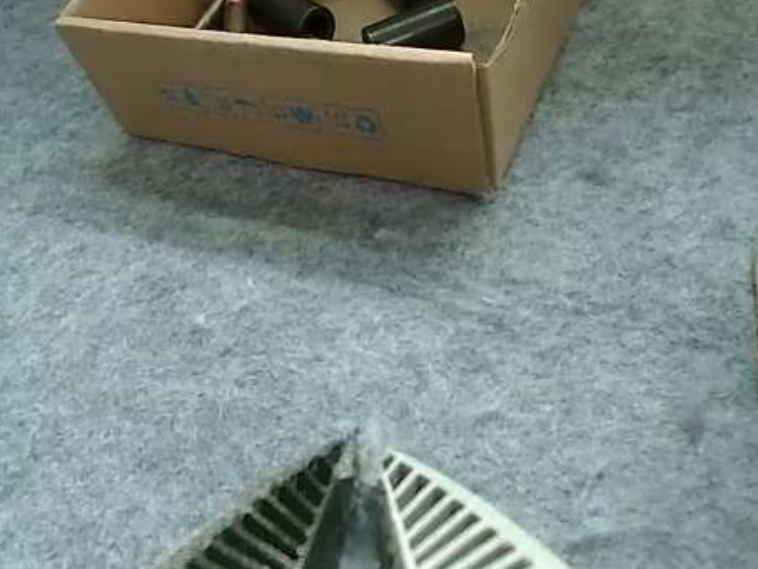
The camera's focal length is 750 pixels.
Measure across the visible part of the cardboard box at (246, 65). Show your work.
True span ≈ 16.1 cm
Opposite edges: (80, 65), (553, 65)
Span in pixels = 553 − 80 = 473 px
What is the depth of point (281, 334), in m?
0.225
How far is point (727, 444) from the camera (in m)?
0.181
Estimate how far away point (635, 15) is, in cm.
27.1
